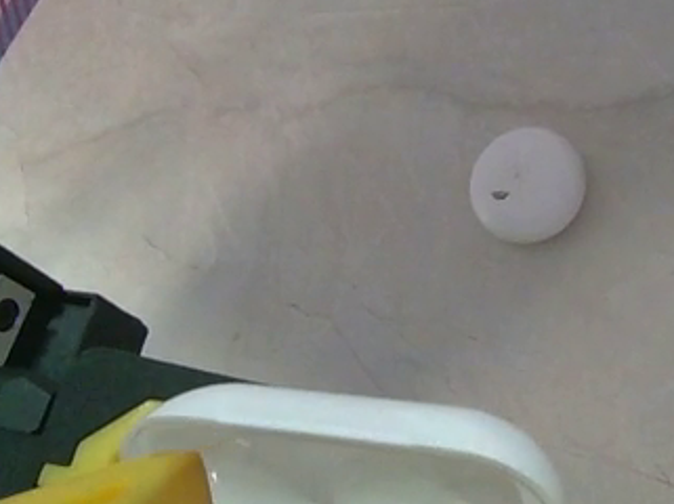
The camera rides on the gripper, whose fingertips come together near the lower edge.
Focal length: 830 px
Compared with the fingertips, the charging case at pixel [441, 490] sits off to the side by 0.3 centimetres left.
